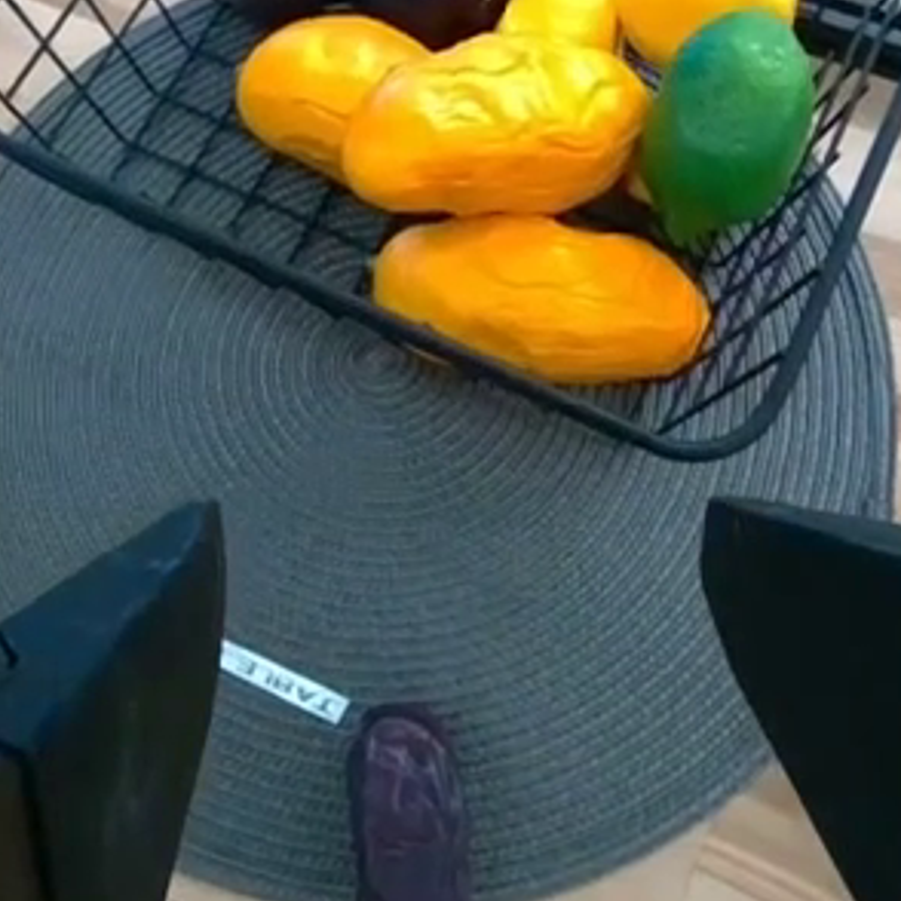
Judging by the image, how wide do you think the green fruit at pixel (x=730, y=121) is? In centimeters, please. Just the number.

4.7

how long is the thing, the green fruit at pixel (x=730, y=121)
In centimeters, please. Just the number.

7.3

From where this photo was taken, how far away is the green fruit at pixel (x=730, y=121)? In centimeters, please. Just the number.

29.6

